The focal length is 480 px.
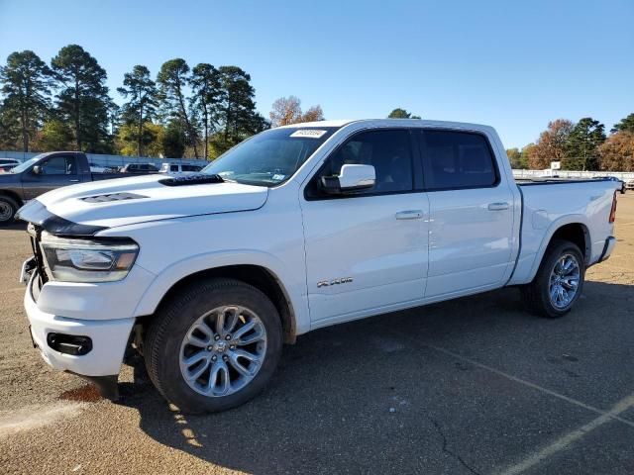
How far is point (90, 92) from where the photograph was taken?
70.3 metres

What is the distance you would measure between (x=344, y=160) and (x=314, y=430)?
6.35ft

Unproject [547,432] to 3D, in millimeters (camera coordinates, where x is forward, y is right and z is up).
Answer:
(3014, 1437, -1221)

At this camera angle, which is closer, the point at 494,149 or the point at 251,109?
the point at 494,149

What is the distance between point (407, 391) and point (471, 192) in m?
1.89

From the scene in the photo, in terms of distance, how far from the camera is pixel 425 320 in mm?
5172

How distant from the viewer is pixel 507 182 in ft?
15.5

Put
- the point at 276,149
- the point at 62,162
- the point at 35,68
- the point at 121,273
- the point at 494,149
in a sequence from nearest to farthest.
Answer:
the point at 121,273 → the point at 276,149 → the point at 494,149 → the point at 62,162 → the point at 35,68

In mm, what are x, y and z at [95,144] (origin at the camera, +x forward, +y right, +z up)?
(69562, -31887, 13340)

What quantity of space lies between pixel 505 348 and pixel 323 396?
1.93 m

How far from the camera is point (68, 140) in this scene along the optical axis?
6769 centimetres

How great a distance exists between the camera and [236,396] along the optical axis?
126 inches

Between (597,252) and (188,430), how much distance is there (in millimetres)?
4994

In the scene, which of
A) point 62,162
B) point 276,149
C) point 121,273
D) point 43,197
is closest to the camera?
point 121,273

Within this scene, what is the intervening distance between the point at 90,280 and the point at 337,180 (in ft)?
5.52

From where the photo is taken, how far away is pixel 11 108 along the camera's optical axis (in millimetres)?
68438

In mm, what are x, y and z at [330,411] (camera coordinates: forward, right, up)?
(3227, 89, -1161)

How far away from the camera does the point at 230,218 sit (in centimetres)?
305

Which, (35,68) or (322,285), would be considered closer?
(322,285)

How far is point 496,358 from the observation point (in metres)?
4.16

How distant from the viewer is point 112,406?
3.27 m

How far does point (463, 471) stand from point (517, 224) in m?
2.77

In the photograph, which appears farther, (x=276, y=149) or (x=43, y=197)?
(x=276, y=149)
